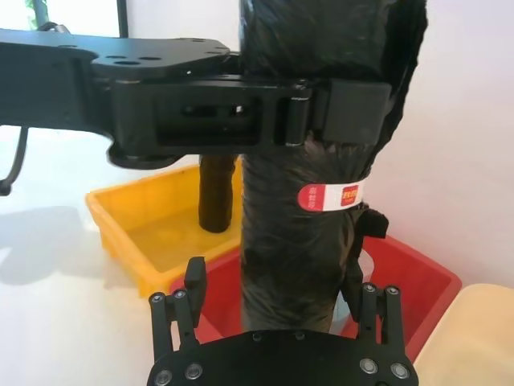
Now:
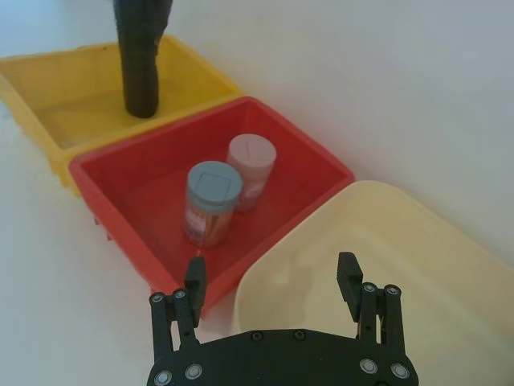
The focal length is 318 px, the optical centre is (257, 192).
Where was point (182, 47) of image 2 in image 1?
hidden
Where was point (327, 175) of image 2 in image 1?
[425, 281]
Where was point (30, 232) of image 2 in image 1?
[117, 367]
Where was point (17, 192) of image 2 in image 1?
[103, 319]
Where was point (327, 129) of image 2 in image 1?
[408, 231]
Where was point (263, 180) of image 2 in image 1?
hidden
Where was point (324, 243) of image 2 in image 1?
[439, 364]
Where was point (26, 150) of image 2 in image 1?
[111, 273]
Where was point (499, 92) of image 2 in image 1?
out of view
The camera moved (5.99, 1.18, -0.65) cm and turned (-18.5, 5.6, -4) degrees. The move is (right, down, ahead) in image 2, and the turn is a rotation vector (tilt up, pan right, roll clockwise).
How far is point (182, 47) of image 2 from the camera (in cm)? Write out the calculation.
In image 1: hidden, so can't triangulate
Estimated depth ≈ 45.2 cm
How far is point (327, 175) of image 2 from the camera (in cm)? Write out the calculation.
In image 1: (425, 281)
Lens distortion: small
Without the rotation = (425, 281) rotated by (18.5, -5.6, 4) degrees = (379, 184)
Parallax in x = 379 - 327 = 52 px
Pixels from centre = 379 - 257 = 122 px
Depth = (focal length × move right - pixels from centre × move ahead) / parallax = (318 × 5.99 - 122 × (-0.65)) / 52 = (1904.82 - (-79.3)) / 52 = 1984.12 / 52 = 38.2 cm
